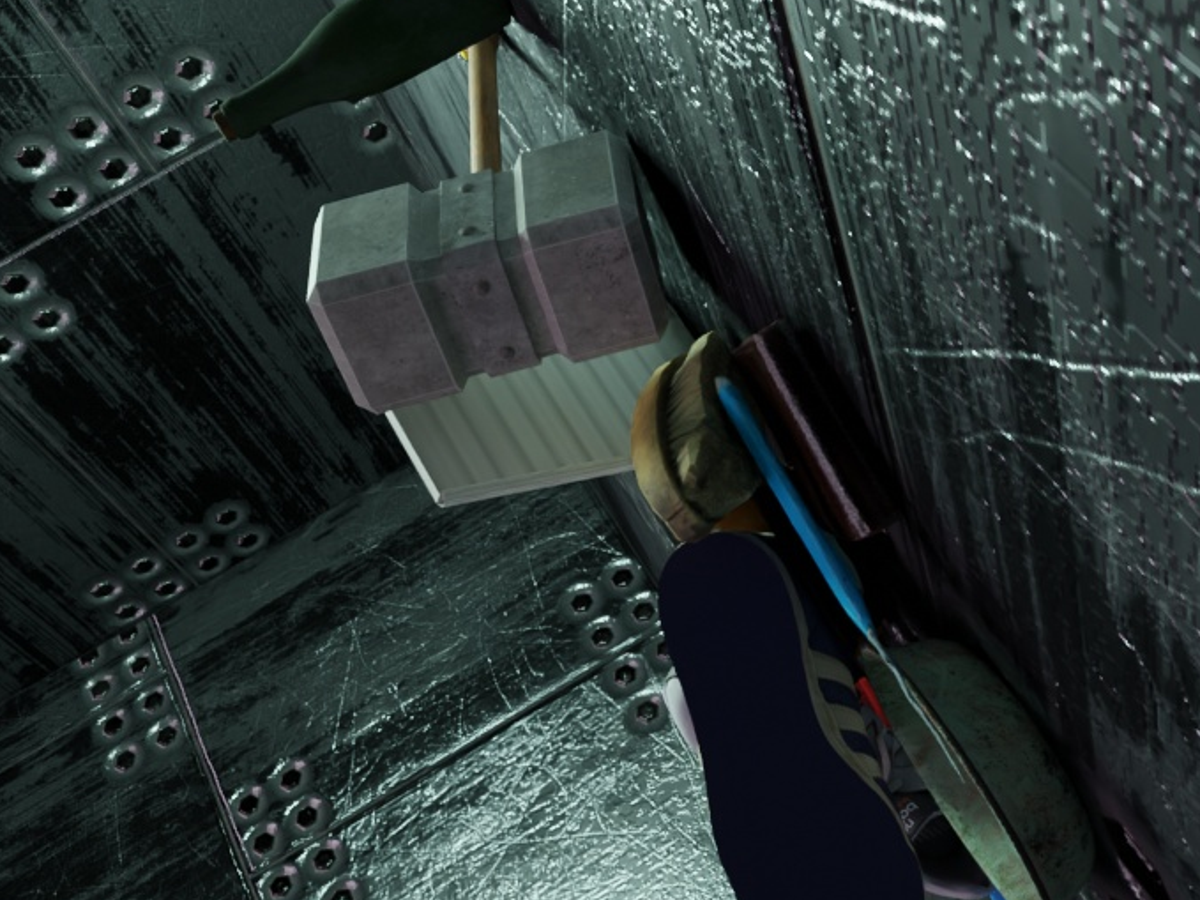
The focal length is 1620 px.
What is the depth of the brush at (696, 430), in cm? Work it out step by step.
Edge pixels: (706, 332), (757, 533)
Physical span across the line of sight ≈ 9.9 cm
Apparent span = √((757 − 706)² + (533 − 332)²) = 207 px
Depth = focal length × physical span / apparent span = 1620 × 9.9 / 207 = 77.5 cm
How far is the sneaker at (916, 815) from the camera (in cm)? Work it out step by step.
Edge pixels: (662, 692), (994, 891)
Physical span across the line of sight ≈ 22.6 cm
Apparent span = √((994 − 662)² + (891 − 692)²) = 387 px
Depth = focal length × physical span / apparent span = 1620 × 22.6 / 387 = 94.6 cm
